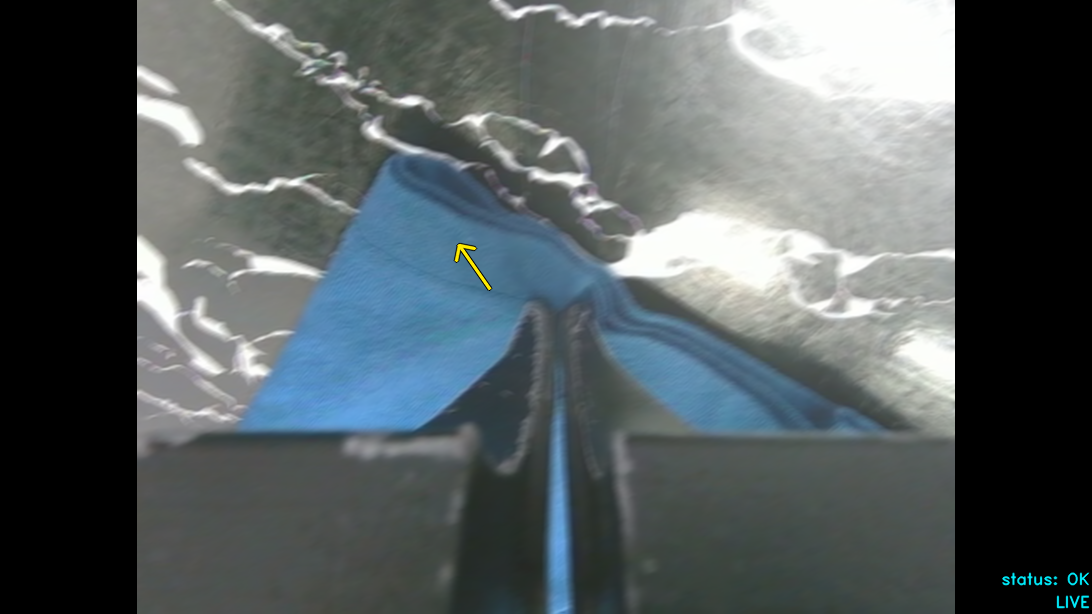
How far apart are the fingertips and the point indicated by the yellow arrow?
The fingertips are 2.9 cm from the point indicated by the yellow arrow.
